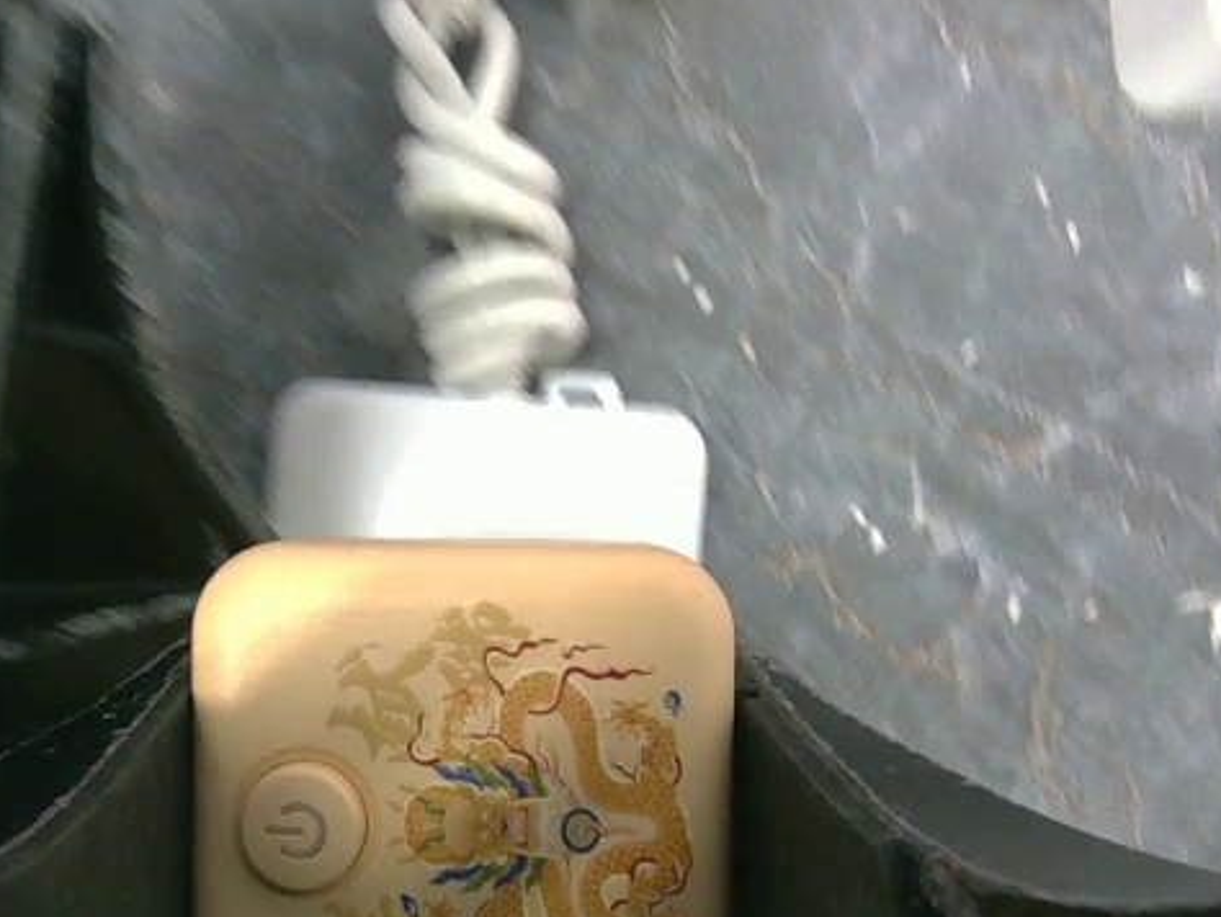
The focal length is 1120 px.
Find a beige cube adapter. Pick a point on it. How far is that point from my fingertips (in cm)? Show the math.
Where the fingertips would meet: pixel (469, 644), depth: about 15.0 cm
Beige cube adapter: pixel (459, 900), depth: about 11.0 cm
Forward = object depth - fingertip depth = 11.0 - 15.0 = -4.0 cm
Right of the fingertips: about -0.1 cm
Down from the fingertips: about 2.1 cm
Distance = sqrt(forward^2 + right^2 + down^2) = sqrt((-4.0)^2 + (-0.1)^2 + 2.1^2) = 4.5 cm
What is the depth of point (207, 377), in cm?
23.2
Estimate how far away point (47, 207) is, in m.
0.118
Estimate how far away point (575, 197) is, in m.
0.231
